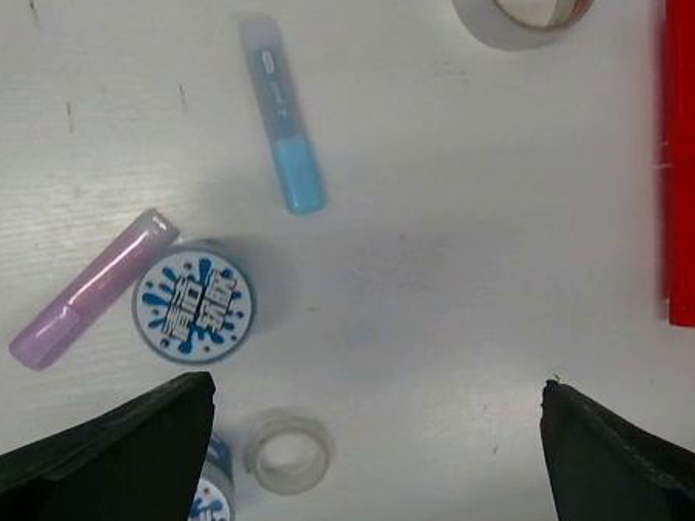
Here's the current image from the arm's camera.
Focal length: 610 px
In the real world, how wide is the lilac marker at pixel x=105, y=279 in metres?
0.025

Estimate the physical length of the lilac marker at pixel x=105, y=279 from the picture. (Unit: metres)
0.120

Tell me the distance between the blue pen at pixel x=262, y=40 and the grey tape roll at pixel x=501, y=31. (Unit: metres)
0.149

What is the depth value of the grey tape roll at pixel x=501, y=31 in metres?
0.381

